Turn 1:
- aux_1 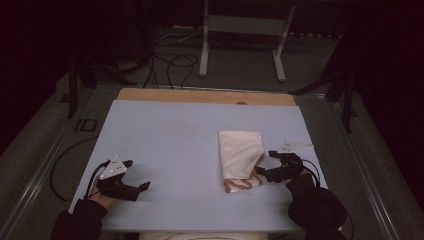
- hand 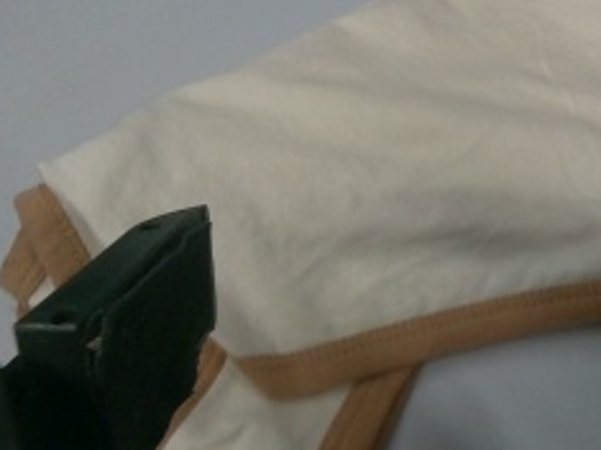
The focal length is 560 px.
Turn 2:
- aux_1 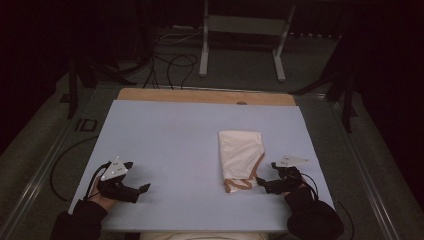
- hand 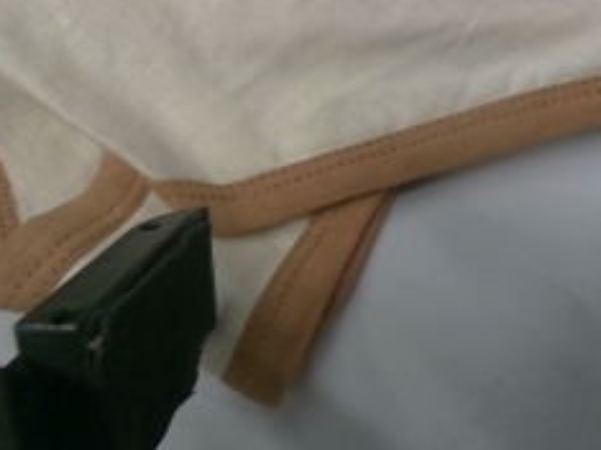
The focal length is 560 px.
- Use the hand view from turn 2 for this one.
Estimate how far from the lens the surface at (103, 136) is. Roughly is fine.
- Approximately 14 cm
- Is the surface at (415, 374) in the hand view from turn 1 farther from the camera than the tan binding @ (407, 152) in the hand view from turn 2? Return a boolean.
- True
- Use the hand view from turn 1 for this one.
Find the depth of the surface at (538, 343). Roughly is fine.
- Approximately 15 cm
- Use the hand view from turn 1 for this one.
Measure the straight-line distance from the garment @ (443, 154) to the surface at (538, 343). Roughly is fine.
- Approximately 7 cm
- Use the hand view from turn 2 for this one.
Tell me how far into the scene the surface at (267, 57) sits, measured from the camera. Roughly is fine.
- Approximately 14 cm
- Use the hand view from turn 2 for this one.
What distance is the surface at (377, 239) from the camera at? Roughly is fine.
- Approximately 12 cm
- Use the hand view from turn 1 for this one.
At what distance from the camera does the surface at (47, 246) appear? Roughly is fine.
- Approximately 18 cm
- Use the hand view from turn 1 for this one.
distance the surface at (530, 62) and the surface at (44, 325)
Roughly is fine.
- Approximately 20 cm
